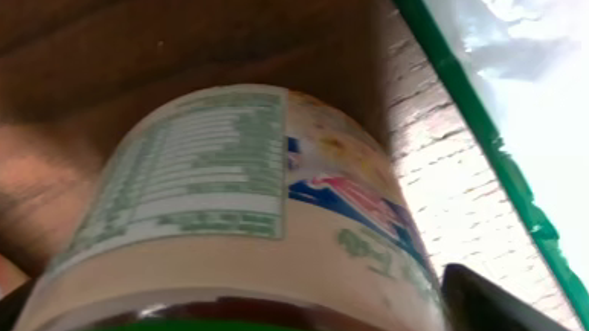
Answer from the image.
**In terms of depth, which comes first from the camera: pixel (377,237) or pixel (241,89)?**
pixel (377,237)

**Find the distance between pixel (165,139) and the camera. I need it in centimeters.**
8.5

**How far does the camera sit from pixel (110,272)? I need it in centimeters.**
5.8

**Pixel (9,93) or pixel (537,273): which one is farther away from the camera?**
pixel (537,273)

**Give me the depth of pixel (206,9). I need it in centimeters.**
9.2

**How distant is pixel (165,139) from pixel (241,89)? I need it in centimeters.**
2.1

